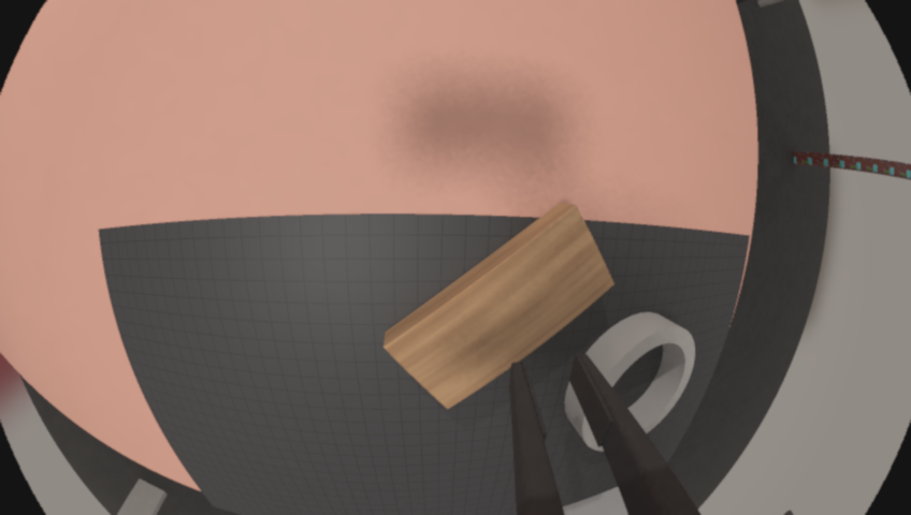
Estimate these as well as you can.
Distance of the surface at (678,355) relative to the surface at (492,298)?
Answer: 150mm
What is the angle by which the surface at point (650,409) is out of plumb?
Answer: 0 degrees
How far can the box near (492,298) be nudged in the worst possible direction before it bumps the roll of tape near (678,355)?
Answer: 37mm
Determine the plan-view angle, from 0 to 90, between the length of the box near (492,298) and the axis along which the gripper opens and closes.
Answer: 33 degrees
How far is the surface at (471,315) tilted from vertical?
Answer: 90 degrees
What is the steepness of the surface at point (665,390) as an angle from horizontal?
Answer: 90 degrees
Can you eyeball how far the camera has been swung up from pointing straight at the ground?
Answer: 16 degrees
